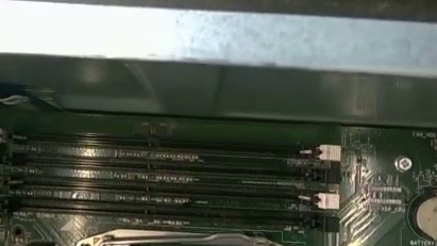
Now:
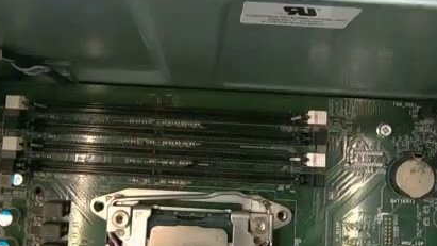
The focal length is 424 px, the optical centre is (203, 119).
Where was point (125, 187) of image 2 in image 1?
[115, 228]
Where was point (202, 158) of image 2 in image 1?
[201, 195]
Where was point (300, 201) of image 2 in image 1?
[309, 244]
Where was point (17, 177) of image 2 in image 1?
out of view
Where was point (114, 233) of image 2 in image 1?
out of view
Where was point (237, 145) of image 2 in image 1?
[240, 181]
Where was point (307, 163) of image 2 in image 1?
[319, 204]
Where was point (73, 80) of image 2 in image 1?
[58, 107]
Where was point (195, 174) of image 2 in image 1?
[192, 213]
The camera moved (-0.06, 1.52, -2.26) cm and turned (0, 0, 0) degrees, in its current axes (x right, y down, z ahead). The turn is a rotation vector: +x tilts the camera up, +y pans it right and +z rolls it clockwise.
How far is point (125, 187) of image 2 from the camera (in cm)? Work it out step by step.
Match in image 1: (115, 228)
Lens distortion: small
Corrected for the turn = (115, 228) rotated by (0, 0, 0) degrees = (115, 228)
Disparity in y = 228 - 187 = 41 px
Pixels from centre = 228 - 119 = 109 px
Depth = (focal length * move down - pixels from centre * move ahead) / disparity = (424 * 1.52 - 109 * (-2.26)) / 41 = (644.48 - (-246.34)) / 41 = 890.82 / 41 = 21.7 cm
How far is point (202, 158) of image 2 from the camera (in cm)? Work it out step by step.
Match in image 1: (201, 195)
Lens distortion: small
Corrected for the turn = (201, 195) rotated by (0, 0, 0) degrees = (201, 195)
Disparity in y = 195 - 158 = 37 px
Pixels from centre = 195 - 119 = 76 px
Depth = (focal length * move down - pixels from centre * move ahead) / disparity = (424 * 1.52 - 76 * (-2.26)) / 37 = (644.48 - (-171.76)) / 37 = 816.24 / 37 = 22.1 cm
